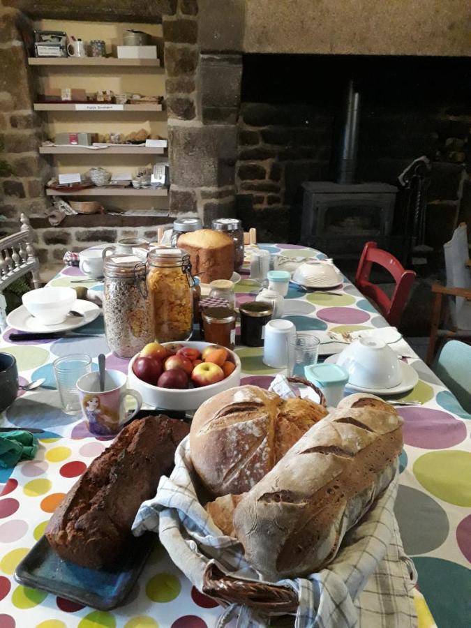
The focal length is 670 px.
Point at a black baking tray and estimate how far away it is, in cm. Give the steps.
Location: (84, 577)
Opposite edges: (15, 577), (140, 571)
Apparent span = sqrt((140 - 15)**2 + (577 - 571)**2) = 125 px
Real span ~ 16.3 cm
Distance from the camera = focal length * real span / apparent span = 670 * 16.3 / 125 = 87.4 cm
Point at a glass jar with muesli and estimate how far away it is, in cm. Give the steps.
Location: (127, 305)
Opposite edges: (123, 255), (130, 356)
Apparent span = sqrt((130 - 123)**2 + (356 - 255)**2) = 101 px
Real span ~ 21.0 cm
Distance from the camera = focal length * real span / apparent span = 670 * 21.0 / 101 = 139.3 cm
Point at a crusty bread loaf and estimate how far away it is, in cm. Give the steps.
Location: (319, 490)
Opposite edges: (254, 566), (391, 406)
Apparent span = sqrt((391 - 254)**2 + (566 - 406)**2) = 211 px
Real span ~ 26.0 cm
Distance from the camera = focal length * real span / apparent span = 670 * 26.0 / 211 = 82.6 cm
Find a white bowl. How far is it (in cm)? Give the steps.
Location: (183, 395)
Opposite edges: (132, 388), (239, 375)
Apparent span = sqrt((239 - 132)**2 + (388 - 375)**2) = 108 px
Real span ~ 19.2 cm
Distance from the camera = focal length * real span / apparent span = 670 * 19.2 / 108 = 119.1 cm
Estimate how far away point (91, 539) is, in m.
0.877
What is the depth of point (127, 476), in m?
0.949
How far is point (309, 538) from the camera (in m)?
0.799
